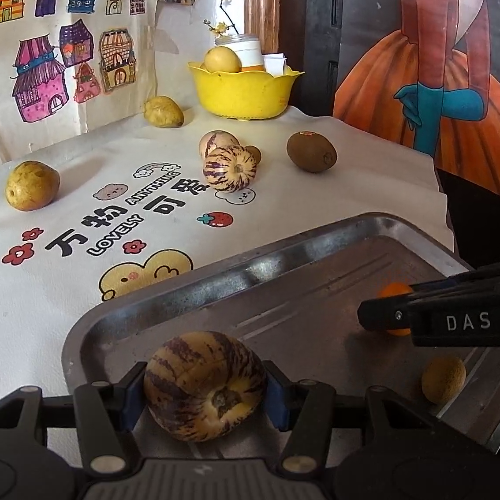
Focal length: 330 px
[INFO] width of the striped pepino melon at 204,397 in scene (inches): 1.9
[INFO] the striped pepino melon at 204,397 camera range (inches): 4.7
